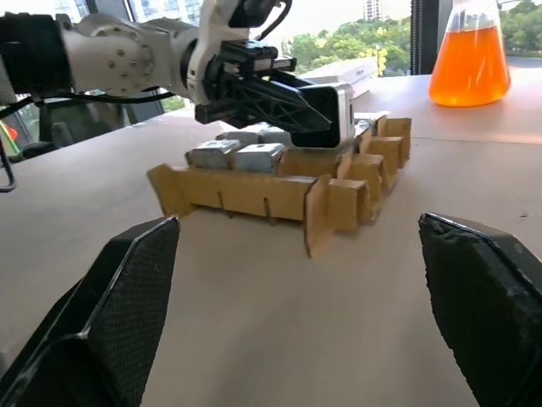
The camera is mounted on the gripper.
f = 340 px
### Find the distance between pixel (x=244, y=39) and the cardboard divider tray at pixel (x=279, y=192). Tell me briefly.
About 12.0 cm apart.

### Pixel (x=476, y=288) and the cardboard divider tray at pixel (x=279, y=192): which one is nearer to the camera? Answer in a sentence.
Pixel (x=476, y=288) is the nearer one.

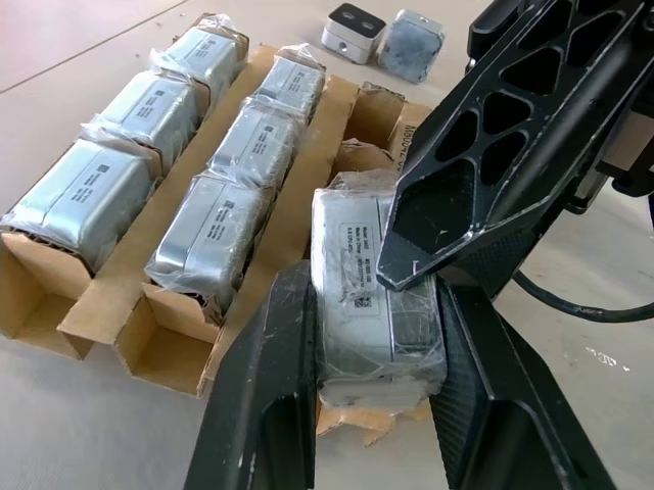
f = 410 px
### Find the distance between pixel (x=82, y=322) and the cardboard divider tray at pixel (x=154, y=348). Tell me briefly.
About 3.0 cm apart.

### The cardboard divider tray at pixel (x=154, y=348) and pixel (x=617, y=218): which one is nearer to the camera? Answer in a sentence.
The cardboard divider tray at pixel (x=154, y=348) is the nearer one.

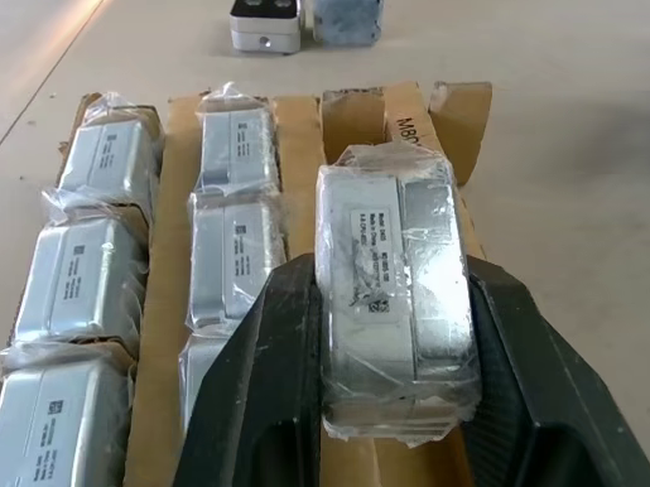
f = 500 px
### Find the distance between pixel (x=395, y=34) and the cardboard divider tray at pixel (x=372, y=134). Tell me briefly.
About 13.1 cm apart.

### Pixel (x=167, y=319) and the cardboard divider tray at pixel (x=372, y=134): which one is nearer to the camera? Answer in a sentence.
Pixel (x=167, y=319) is the nearer one.

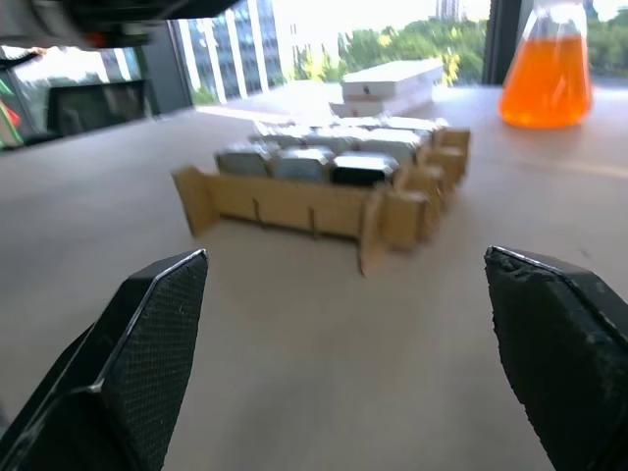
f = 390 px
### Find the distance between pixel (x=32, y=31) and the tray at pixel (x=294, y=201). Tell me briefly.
About 21.0 cm apart.

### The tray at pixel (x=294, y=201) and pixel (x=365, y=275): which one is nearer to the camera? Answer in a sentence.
Pixel (x=365, y=275) is the nearer one.

